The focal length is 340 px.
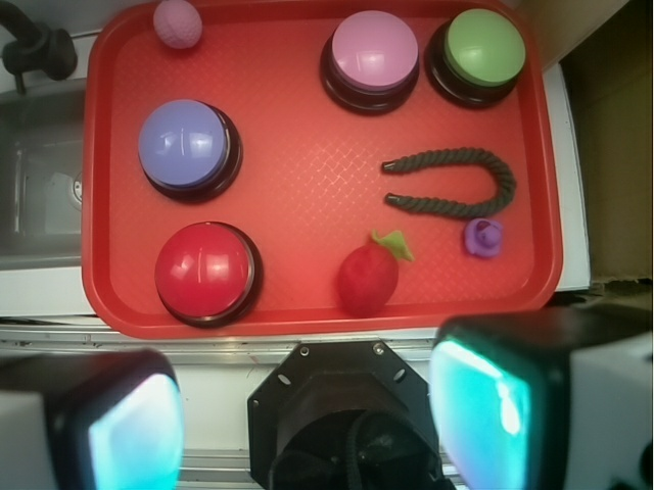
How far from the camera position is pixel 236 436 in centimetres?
28.1

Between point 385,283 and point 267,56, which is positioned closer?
point 385,283

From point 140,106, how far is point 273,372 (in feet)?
0.85

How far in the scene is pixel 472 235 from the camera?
278mm

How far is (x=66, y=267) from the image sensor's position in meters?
0.29

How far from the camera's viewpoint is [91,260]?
275mm

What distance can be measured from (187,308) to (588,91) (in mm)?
419

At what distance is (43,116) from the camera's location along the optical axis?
0.30 meters

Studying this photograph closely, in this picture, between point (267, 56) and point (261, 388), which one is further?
point (267, 56)

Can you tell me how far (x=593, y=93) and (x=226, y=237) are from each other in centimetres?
37.0

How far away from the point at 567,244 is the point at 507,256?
0.07 meters

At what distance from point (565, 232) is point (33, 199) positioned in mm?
499

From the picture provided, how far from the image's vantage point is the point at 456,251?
291 mm

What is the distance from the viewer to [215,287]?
24.8cm

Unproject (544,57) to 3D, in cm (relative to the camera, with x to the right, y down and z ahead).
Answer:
(21.2, -17.4, 28.3)

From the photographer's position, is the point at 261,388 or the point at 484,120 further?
the point at 484,120

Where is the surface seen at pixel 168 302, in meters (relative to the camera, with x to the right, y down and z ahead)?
(-0.107, 0.040, 0.251)

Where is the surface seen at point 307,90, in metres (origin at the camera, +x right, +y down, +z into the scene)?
(-0.003, -0.143, 0.298)

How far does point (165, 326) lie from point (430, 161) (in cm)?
26.3

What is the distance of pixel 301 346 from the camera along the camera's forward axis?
269 millimetres

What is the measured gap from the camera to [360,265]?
25.8 cm
